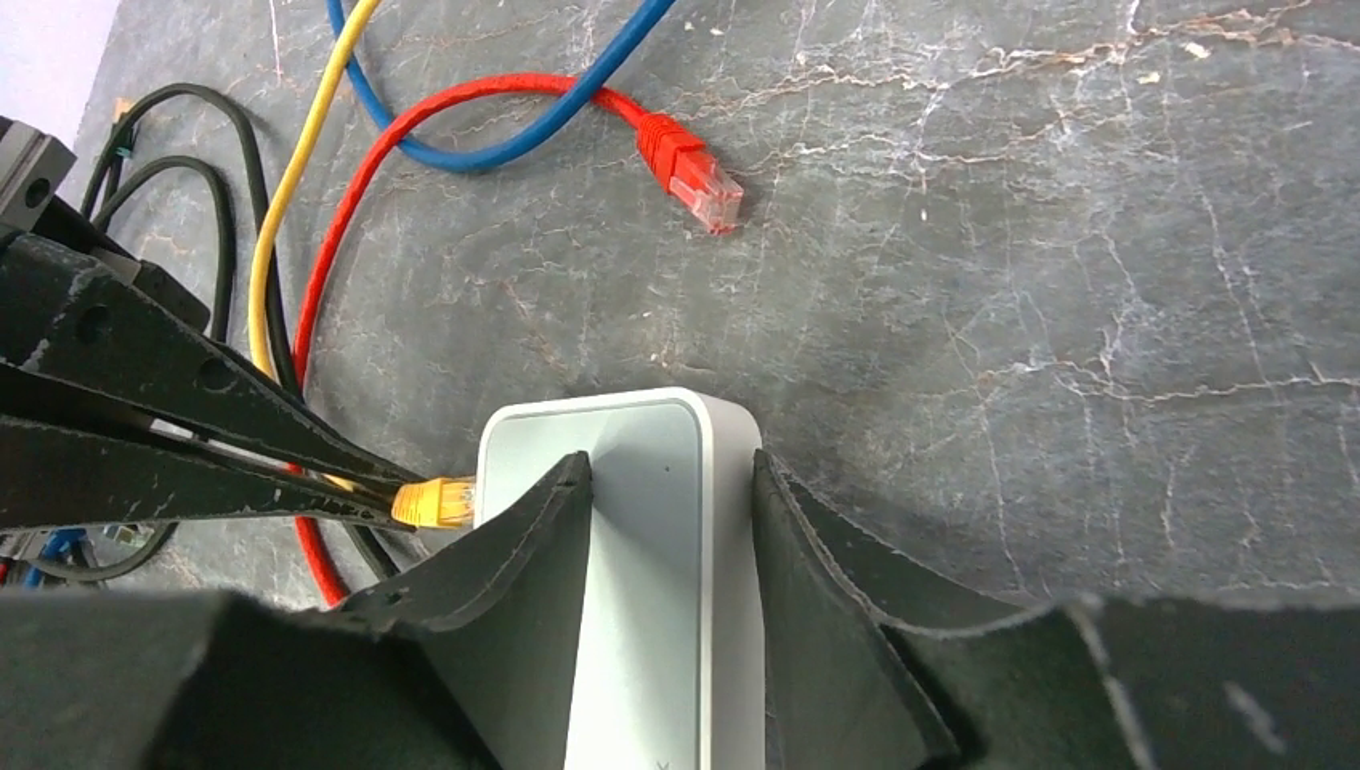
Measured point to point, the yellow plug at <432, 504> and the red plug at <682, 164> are 4 inches apart.
